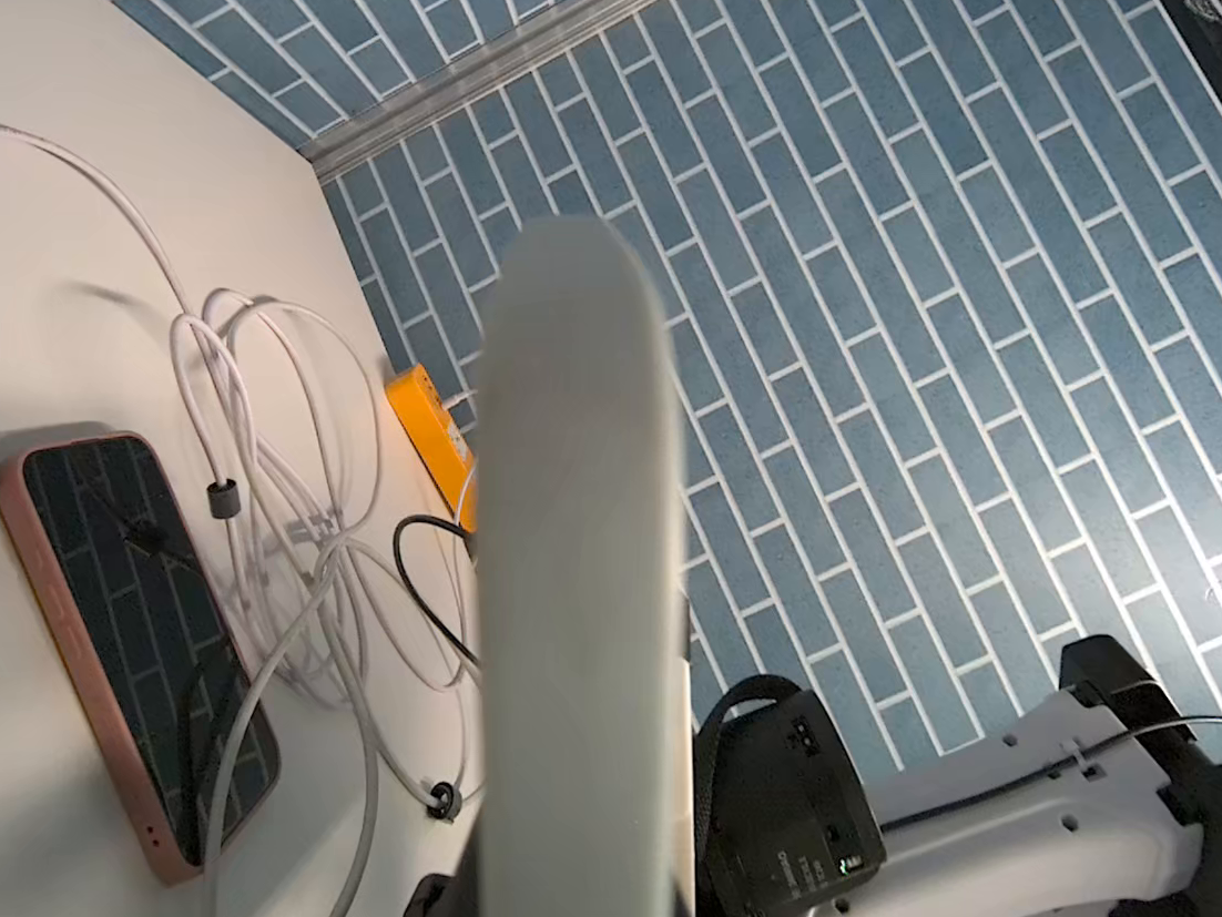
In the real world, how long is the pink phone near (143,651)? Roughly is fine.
13 cm.

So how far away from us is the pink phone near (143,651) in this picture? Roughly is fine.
26 cm.

